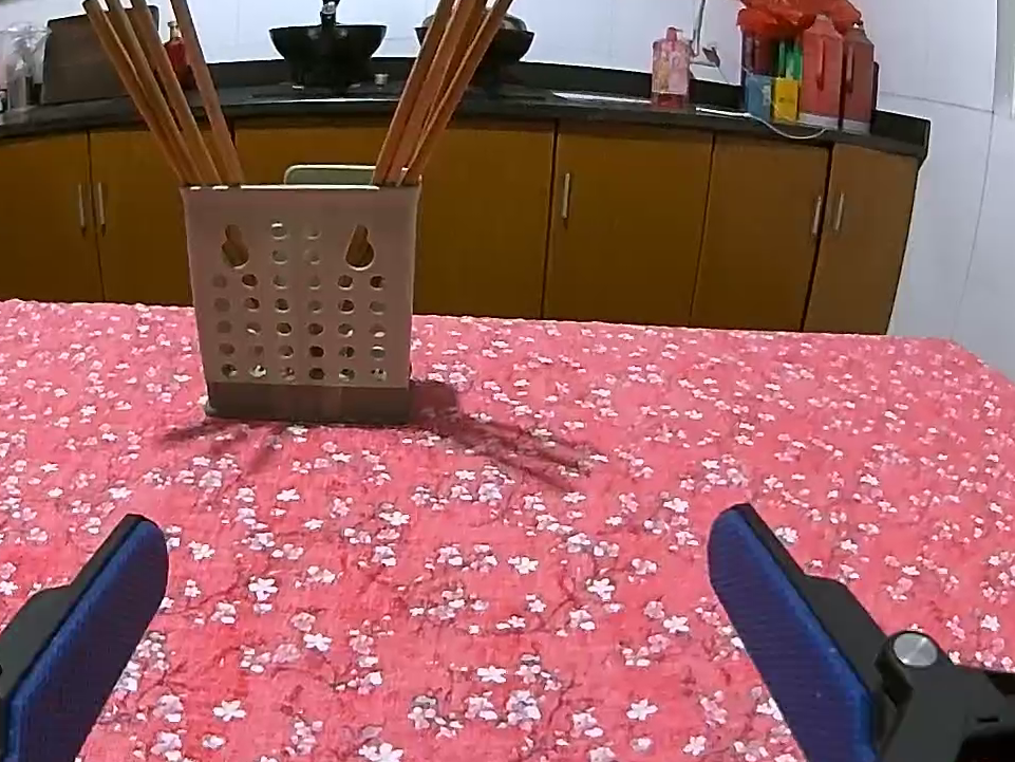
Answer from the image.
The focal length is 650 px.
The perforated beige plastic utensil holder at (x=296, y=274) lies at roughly 13.9 in from the camera.
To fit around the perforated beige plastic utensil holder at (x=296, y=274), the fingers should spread 5.0 in.
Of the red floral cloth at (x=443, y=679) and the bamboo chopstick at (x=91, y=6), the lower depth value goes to the red floral cloth.
